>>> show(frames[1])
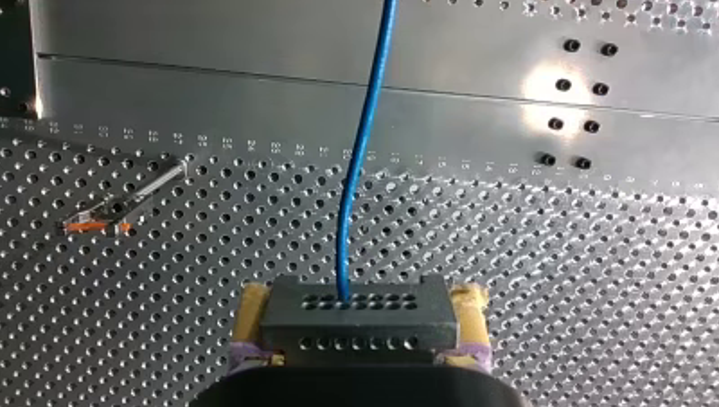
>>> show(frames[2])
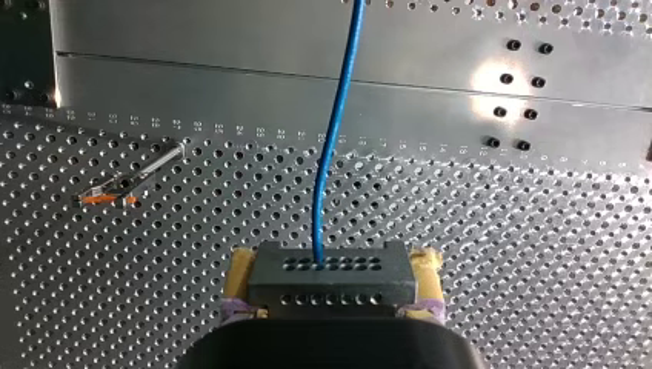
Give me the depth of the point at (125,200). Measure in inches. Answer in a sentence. The range from the camera to the point at (125,200) is 11.7 inches.
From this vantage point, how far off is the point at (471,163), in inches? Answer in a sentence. From the viewpoint of this photo, the point at (471,163) is 18.2 inches away.
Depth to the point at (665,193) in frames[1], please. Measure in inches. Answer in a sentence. The point at (665,193) in frames[1] is at a depth of 18.4 inches.
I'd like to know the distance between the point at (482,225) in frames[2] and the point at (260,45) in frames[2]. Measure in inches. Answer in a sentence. The segment joining the point at (482,225) in frames[2] and the point at (260,45) in frames[2] has a length of 11.2 inches.
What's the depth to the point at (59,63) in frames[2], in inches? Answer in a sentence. The distance from the camera to the point at (59,63) in frames[2] is 16.8 inches.
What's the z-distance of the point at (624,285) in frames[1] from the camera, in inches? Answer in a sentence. The distance from the camera to the point at (624,285) in frames[1] is 19.3 inches.
